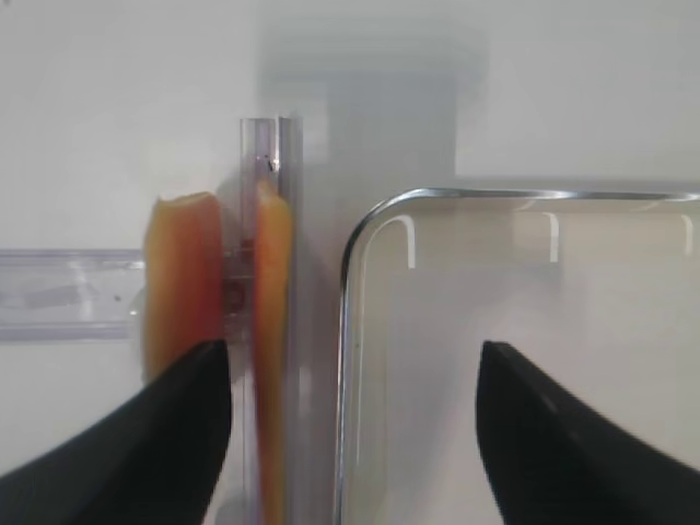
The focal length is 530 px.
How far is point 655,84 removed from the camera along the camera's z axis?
213 mm

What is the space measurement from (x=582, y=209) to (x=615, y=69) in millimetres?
56

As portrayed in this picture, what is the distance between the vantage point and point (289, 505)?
8.98 inches

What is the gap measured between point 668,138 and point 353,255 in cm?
13.5

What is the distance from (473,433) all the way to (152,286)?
0.570ft

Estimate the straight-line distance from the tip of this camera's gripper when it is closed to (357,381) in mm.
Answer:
107

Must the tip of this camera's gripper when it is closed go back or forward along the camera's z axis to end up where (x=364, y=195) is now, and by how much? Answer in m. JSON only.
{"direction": "forward", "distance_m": 0.088}

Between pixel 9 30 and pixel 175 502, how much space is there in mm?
175

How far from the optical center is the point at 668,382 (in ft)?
0.793

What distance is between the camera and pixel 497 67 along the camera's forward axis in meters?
0.206

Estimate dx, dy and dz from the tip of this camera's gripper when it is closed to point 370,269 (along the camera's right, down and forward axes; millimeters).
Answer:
(7, -15, 96)

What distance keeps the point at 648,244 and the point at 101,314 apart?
0.734 ft

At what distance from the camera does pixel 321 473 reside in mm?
228

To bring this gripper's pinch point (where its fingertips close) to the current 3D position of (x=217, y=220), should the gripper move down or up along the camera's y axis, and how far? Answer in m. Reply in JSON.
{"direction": "up", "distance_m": 0.034}

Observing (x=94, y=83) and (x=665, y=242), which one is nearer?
(x=94, y=83)

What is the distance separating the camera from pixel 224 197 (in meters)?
0.203

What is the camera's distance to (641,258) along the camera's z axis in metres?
0.230

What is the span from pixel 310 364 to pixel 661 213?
16.0 centimetres

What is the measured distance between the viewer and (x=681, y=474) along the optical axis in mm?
69

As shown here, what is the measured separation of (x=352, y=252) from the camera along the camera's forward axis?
0.211 metres

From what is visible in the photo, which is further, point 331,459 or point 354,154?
point 331,459

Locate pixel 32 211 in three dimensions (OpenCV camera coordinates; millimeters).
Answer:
(-116, -10, 196)

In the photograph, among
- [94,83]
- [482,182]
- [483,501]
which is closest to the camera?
[94,83]

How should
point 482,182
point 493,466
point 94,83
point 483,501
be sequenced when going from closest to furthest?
1. point 493,466
2. point 94,83
3. point 482,182
4. point 483,501

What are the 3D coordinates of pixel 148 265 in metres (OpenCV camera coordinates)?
(-0.042, 0.005, 0.110)

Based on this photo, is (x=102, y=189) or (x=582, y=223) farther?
(x=582, y=223)

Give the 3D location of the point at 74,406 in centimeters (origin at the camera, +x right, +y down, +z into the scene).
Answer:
(-10.8, 6.5, 21.1)
